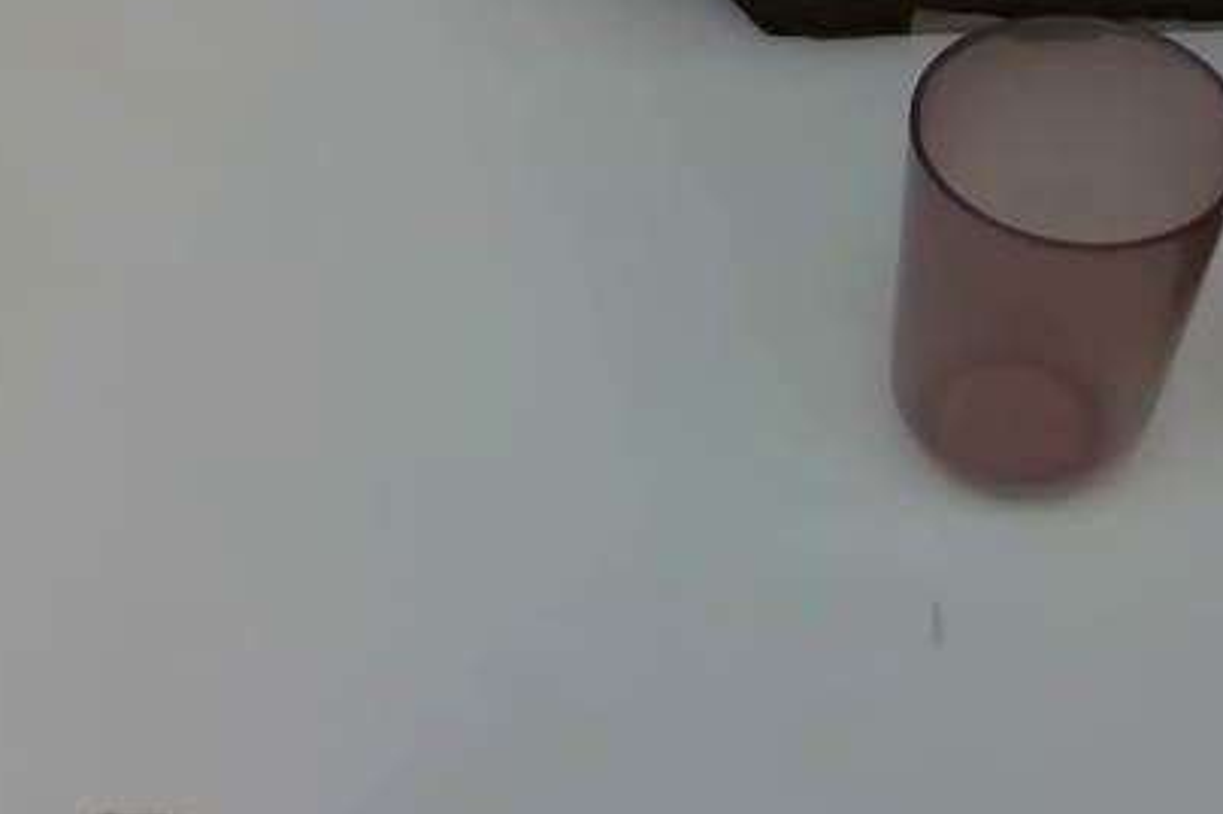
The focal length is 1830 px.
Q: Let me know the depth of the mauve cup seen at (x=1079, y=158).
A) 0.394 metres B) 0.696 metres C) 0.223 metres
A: A) 0.394 metres
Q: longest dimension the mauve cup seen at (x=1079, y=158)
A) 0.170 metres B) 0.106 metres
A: B) 0.106 metres
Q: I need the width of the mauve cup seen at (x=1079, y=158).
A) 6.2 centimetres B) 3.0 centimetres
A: A) 6.2 centimetres
